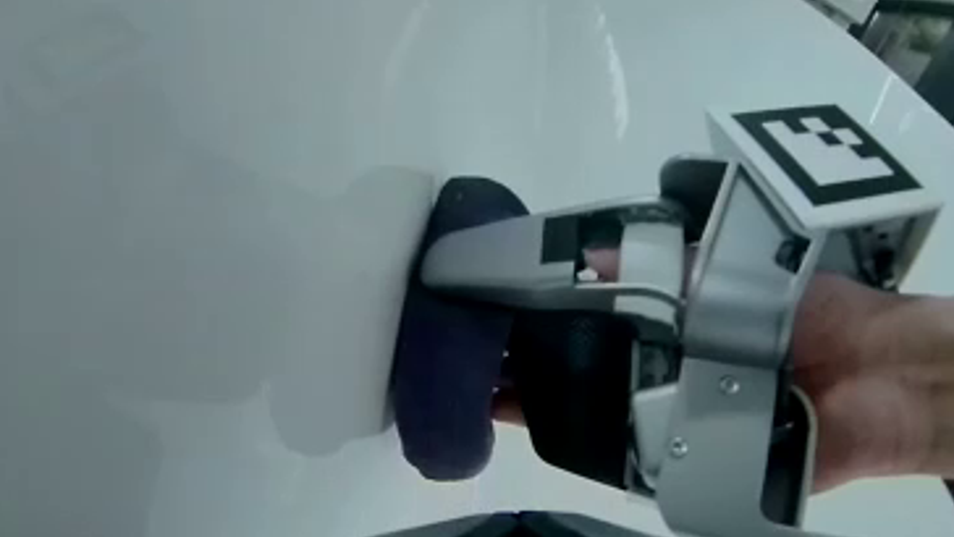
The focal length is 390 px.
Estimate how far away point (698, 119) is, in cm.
62.0
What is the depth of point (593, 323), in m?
0.15
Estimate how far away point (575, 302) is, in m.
0.14
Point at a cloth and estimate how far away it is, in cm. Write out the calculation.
Location: (444, 396)
Edge pixels: (398, 319), (510, 337)
Span in pixels = √((510 − 398)² + (337 − 319)²) = 113 px
Real span ≈ 5.0 cm
Distance = focal length × real span ÷ span in pixels = 390 × 5.0 ÷ 113 = 17.3 cm
